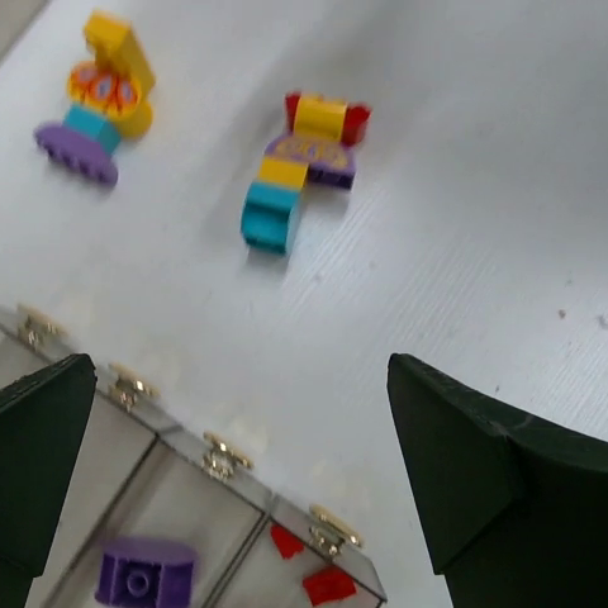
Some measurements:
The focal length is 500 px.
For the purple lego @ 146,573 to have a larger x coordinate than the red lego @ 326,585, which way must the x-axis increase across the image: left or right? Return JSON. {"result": "left"}
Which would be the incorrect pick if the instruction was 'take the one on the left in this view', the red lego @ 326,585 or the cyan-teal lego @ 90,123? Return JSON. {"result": "the red lego"}
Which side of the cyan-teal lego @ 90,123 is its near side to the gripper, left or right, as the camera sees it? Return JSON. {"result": "right"}
